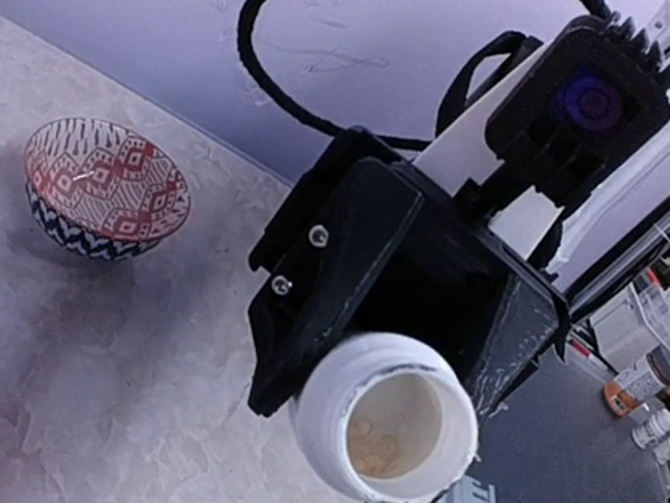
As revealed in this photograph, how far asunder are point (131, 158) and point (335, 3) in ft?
0.96

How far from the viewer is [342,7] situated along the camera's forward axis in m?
0.56

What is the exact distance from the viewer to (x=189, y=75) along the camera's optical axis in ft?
2.00

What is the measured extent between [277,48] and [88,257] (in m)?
0.36

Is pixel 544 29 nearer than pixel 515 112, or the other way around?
pixel 515 112

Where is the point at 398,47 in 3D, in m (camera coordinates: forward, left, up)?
(0.577, -0.069, 0.219)

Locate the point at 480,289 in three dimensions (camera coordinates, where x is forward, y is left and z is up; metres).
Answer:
(0.167, -0.044, -0.011)

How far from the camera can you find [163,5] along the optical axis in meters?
0.56

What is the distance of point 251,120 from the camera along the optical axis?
63.4cm

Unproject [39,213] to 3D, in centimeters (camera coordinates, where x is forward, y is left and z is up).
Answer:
(30.5, 17.6, 2.5)

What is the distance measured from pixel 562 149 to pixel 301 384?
93mm

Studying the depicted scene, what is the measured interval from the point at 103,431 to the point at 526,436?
1.348 ft

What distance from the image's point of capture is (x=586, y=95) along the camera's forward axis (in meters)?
0.13

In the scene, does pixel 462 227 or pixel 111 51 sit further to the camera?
pixel 111 51

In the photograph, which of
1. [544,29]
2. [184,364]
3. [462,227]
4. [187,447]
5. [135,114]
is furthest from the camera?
[544,29]

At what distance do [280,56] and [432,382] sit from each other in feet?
1.83

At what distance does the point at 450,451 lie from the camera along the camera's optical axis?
9.2cm

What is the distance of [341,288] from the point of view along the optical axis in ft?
0.42

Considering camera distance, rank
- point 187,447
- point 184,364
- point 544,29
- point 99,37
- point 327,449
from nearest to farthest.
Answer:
point 327,449 → point 187,447 → point 184,364 → point 544,29 → point 99,37

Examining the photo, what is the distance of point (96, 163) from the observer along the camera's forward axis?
38.7cm

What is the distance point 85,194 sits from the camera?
382 millimetres

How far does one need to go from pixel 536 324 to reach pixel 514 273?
1.8cm

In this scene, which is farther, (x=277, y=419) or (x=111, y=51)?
(x=111, y=51)
